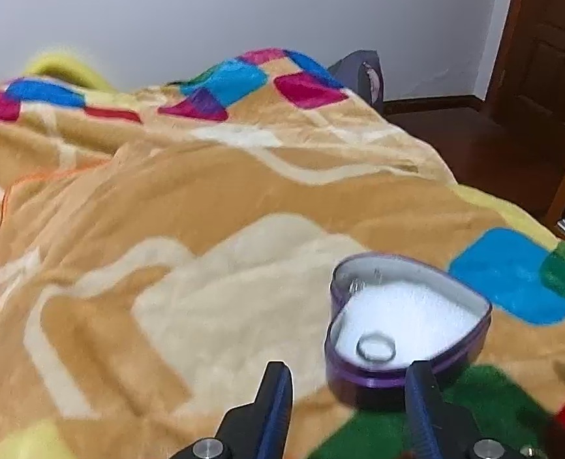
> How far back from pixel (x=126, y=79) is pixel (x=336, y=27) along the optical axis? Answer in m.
0.21 m
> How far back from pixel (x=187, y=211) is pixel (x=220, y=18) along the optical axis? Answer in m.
1.00 m
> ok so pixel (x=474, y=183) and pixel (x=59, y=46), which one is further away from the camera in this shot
pixel (x=474, y=183)
